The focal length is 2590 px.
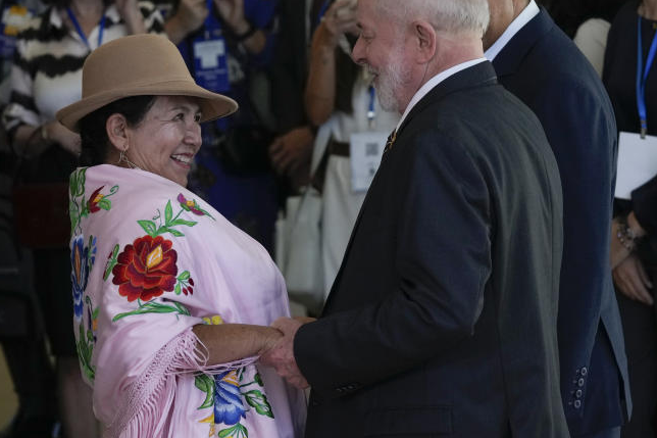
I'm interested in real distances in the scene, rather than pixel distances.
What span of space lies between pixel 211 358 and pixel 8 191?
612cm

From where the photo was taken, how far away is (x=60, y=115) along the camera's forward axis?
5328 millimetres

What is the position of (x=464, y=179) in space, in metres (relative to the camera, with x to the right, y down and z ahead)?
(0.22, -0.06, 4.14)

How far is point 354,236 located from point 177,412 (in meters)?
0.57

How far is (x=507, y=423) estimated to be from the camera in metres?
4.33

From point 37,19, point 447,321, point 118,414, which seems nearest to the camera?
point 447,321

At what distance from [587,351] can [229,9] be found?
4.82m

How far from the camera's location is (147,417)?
4.81m

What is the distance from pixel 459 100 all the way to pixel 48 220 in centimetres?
442

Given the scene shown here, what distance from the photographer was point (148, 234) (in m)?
4.79

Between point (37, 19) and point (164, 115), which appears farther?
point (37, 19)

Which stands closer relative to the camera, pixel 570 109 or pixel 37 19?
pixel 570 109

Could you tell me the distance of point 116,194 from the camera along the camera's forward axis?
4.99 m

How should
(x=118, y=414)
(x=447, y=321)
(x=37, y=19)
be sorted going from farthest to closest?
(x=37, y=19) > (x=118, y=414) > (x=447, y=321)

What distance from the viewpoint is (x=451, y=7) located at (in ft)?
14.4

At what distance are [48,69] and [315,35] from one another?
0.98 meters

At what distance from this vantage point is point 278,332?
4714 millimetres

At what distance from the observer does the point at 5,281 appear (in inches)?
417

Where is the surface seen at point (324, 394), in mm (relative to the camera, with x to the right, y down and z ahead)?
(-6, 305, 4497)

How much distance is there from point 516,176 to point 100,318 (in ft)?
3.04

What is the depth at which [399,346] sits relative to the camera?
165 inches

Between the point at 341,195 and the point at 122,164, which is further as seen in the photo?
the point at 341,195

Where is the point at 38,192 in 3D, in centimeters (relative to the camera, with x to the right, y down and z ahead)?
(-97, -9, 862)
